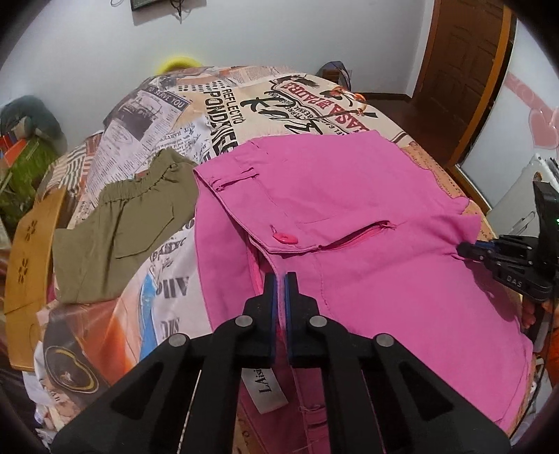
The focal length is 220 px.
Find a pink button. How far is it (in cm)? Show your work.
Position in the image: (285, 238)
Edges: (273, 236), (298, 241)
Size in pixels = √((298 - 273)² + (241 - 236)²) = 25 px
True size ≈ 1.9 cm
Depth = focal length · true size / size in pixels = 220 · 1.9 / 25 = 16.7 cm
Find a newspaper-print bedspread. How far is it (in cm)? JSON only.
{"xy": [210, 115], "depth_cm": 40.3}
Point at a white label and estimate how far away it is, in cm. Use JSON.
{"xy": [267, 391], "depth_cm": 9.8}
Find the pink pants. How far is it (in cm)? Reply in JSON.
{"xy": [349, 210], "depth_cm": 19.7}
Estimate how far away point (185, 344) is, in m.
0.062
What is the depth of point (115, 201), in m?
0.287
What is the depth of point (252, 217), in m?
0.173
